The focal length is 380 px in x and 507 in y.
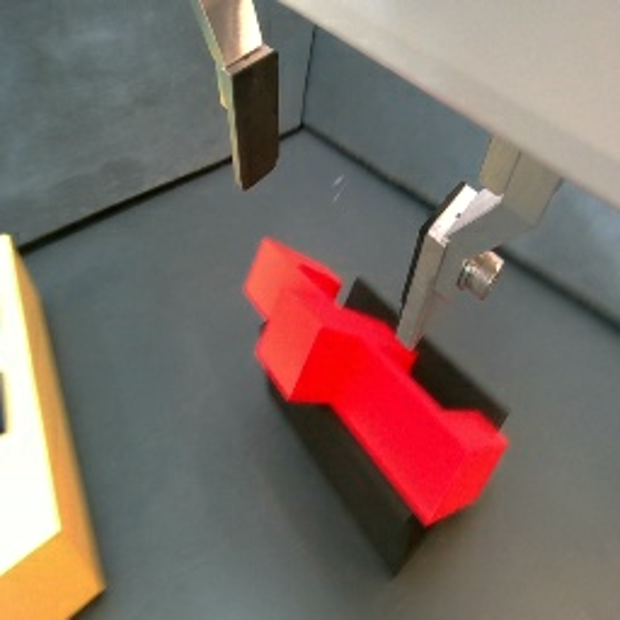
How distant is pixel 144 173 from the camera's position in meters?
0.43

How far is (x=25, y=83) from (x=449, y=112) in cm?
44.3

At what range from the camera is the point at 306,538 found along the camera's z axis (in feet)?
0.68

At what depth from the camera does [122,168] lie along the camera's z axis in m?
0.42

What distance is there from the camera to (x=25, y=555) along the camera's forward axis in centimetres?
15.6

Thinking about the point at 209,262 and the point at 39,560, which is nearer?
the point at 39,560

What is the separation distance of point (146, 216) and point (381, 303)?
0.941 feet

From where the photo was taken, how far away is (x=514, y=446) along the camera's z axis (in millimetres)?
234

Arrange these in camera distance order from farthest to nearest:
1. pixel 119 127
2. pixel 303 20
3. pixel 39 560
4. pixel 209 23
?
pixel 303 20
pixel 119 127
pixel 39 560
pixel 209 23

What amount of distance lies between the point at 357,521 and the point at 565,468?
0.13 m

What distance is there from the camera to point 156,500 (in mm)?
225

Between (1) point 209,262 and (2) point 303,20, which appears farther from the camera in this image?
(2) point 303,20

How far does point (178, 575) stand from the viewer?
0.657 ft

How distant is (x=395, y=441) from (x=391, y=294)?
0.539 ft

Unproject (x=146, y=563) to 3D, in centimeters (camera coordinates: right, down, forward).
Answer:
(-8.5, 10.2, 20.5)

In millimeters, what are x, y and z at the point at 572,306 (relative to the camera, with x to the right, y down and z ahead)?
(219, -4, 304)

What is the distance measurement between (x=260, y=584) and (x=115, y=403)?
146 millimetres

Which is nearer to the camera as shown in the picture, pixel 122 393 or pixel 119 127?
pixel 122 393

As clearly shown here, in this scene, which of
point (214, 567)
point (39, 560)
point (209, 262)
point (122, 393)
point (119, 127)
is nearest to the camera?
point (39, 560)

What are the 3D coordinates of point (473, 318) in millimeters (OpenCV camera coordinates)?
(136, 4, 302)

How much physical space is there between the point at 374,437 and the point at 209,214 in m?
0.30

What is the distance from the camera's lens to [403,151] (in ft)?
1.39

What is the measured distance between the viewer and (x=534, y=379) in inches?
10.37
